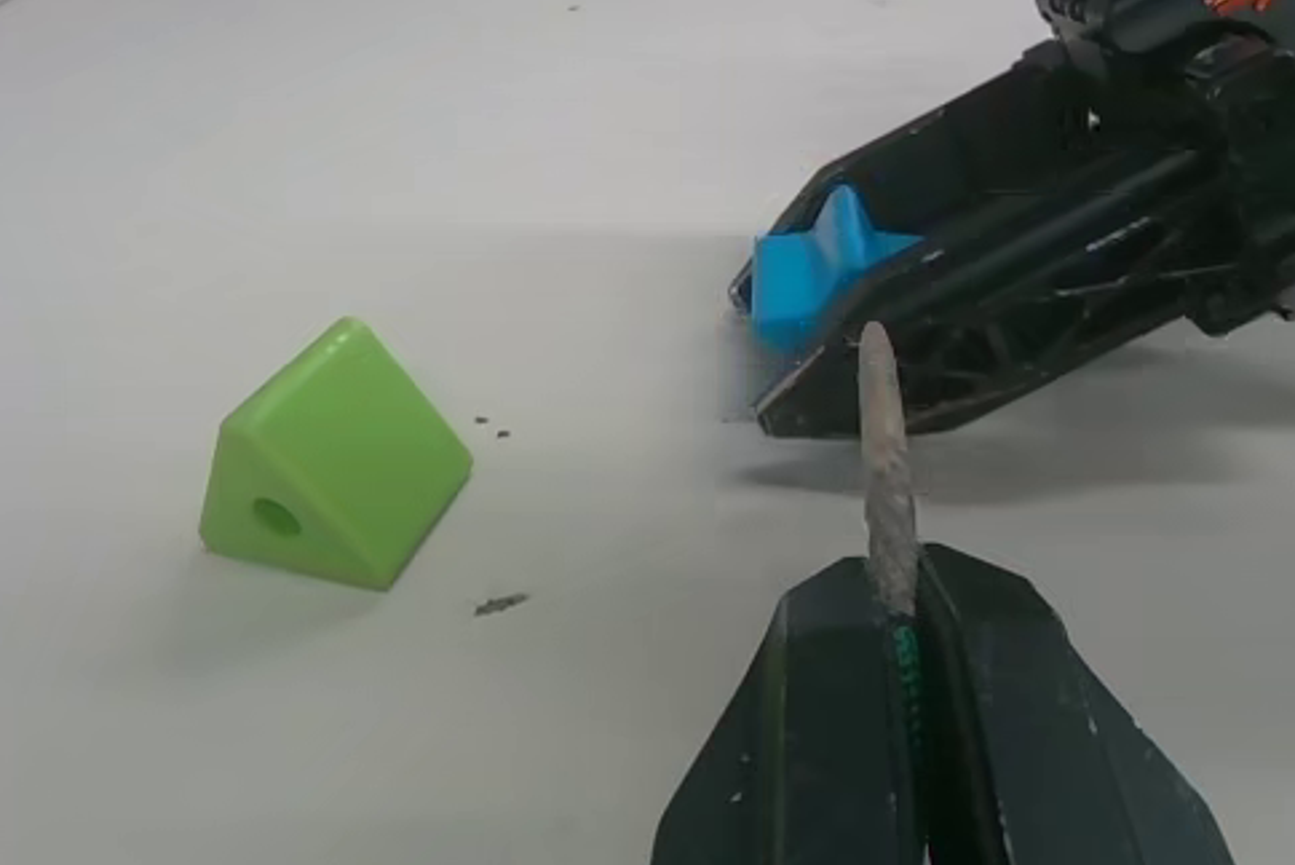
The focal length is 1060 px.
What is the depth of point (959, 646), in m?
0.077
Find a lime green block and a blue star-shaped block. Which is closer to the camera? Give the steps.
Lime green block: at (338, 464), depth ≈ 15.0 cm
Blue star-shaped block: at (804, 271), depth ≈ 18.3 cm
Compare the depths: 15.0 < 18.3
Answer: lime green block
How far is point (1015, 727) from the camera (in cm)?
6.9
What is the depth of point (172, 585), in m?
0.157
